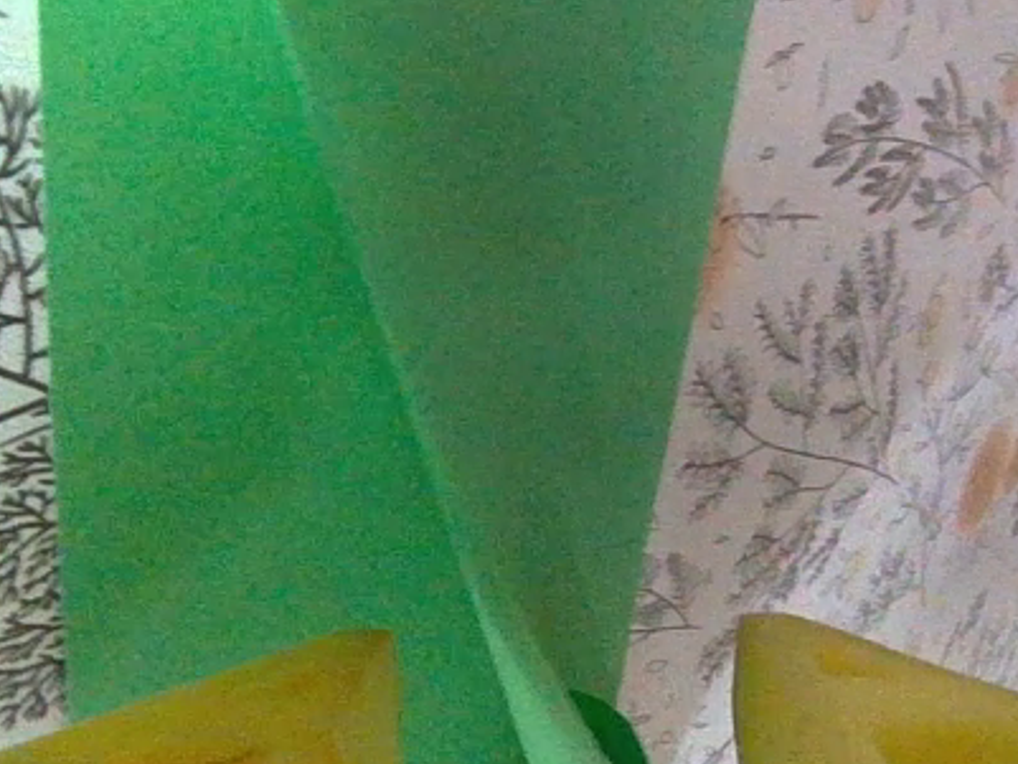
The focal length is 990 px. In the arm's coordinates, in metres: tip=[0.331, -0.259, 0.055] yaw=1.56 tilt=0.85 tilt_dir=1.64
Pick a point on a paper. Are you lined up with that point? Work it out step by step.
Paper: pixel (313, 445)
Going straight down, the gripper lands at: (332, 521)
Error right in the image ≈ -0.001 m
Error up in the image ≈ 0.011 m
Image right, in the arm's axes = (cos(yaw), sin(yaw)) = (cos(1.56), sin(1.56)) = (0.011, 1.000)
Image up, in the arm's axes = (-sin(yaw), cos(yaw)) = (-1.000, 0.011)
Move = error right × image right + error up × image up = -0.001 × (0.011, 1.000) + 0.011 × (-1.000, 0.011) = (-0.011, -0.001) m
Target = tip + move = (0.331, -0.259) + (-0.011, -0.001) = (0.320, -0.260) m
Length of the move = √((-0.011)² + (-0.001)²) = 0.011 m
Lined up (within 0.02 m)? 0.011 < 0.02, so yes
